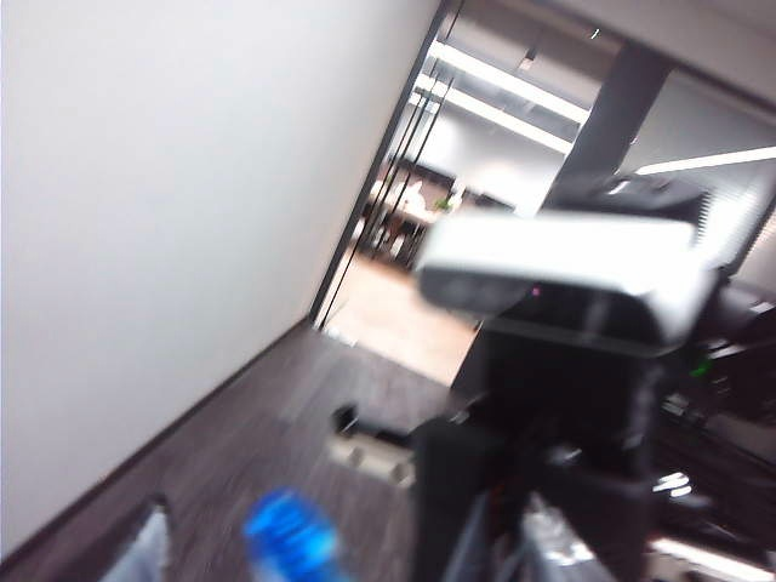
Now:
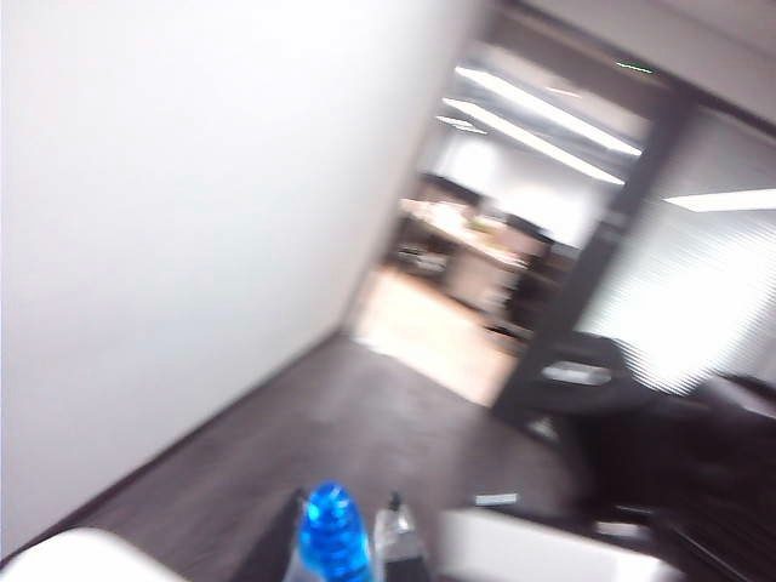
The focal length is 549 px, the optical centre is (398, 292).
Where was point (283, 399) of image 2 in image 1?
[246, 401]
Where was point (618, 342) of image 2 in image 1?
moved
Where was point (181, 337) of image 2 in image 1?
[120, 348]
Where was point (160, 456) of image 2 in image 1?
[115, 474]
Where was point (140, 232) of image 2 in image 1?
[54, 239]
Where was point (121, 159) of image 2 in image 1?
[20, 160]
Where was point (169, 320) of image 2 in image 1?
[103, 332]
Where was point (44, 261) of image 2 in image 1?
out of view
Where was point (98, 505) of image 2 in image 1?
[51, 532]
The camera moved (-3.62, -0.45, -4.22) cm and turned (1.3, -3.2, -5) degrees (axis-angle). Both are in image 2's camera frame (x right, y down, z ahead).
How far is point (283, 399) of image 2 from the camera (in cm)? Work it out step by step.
Same point in image 1: (246, 401)
Lens distortion: small
Corrected for the turn = (246, 401) rotated by (-1.3, 3.2, 5) degrees = (269, 400)
Parallax in x = 269 - 283 = -14 px
Pixels from centre = 269 - 398 = -129 px
Depth = (focal length * move right - pixels from centre * move ahead) / parallax = (549 * (-3.62) - (-129) * (-4.22)) / (-14) = (-1987.38 - 544.38) / (-14) = -2531.76 / (-14) = 180.8 cm
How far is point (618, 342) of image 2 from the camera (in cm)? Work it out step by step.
Same point in image 1: it moved, so can't triangulate
Estimated depth: about 30.0 cm
